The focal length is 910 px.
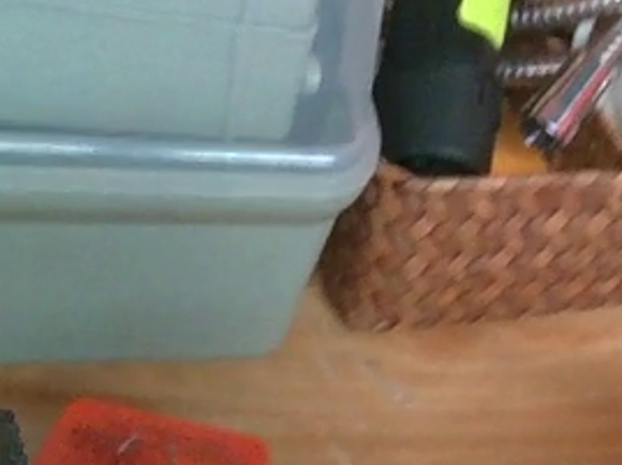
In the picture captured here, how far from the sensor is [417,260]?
348 millimetres

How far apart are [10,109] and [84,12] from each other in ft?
0.12

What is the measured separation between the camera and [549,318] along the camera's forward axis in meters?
0.40

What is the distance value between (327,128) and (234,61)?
0.125 ft

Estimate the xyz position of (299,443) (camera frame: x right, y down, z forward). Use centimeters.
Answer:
(-0.3, 7.6, 34.3)

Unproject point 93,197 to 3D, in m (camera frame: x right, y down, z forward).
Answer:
(-0.061, -0.011, 0.268)

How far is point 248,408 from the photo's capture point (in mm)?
350

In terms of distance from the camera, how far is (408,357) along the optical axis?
37.7 cm

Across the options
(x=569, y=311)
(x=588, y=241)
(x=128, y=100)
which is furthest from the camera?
(x=569, y=311)

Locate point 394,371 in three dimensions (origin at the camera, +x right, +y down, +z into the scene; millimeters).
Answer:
(34, 55, 371)

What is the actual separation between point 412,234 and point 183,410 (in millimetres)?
104

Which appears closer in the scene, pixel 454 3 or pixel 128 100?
pixel 128 100

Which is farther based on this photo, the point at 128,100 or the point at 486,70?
the point at 486,70

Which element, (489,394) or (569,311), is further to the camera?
(569,311)

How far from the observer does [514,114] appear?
0.40 meters

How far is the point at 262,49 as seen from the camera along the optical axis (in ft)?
0.84

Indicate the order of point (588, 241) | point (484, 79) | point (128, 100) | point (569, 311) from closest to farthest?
1. point (128, 100)
2. point (484, 79)
3. point (588, 241)
4. point (569, 311)

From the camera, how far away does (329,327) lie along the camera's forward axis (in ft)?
1.25

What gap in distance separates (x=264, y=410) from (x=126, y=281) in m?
0.08

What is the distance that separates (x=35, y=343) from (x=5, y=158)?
0.09 meters

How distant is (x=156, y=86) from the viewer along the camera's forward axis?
0.854 feet

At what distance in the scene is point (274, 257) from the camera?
12.08 inches

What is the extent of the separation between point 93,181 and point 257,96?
0.05 m
